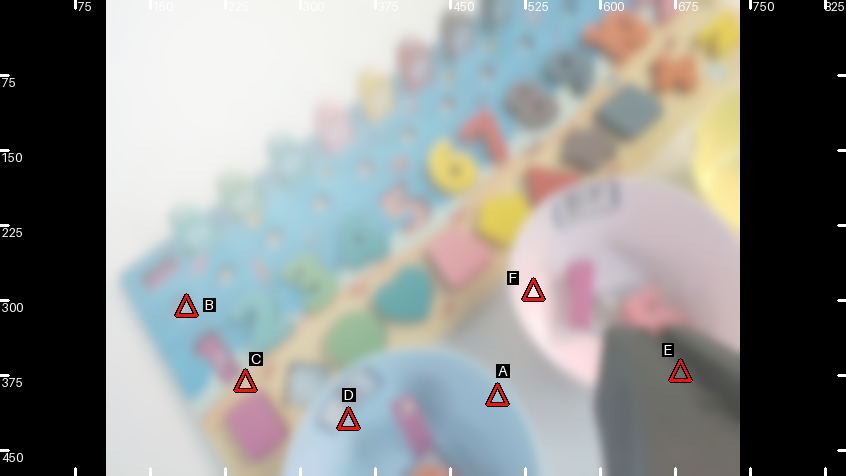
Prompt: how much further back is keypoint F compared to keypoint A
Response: 53mm

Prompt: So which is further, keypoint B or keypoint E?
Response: Keypoint B

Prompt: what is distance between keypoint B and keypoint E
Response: 362mm

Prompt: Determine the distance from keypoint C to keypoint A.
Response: 157mm

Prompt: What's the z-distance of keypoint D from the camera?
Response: 322mm

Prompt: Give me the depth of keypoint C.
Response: 362mm

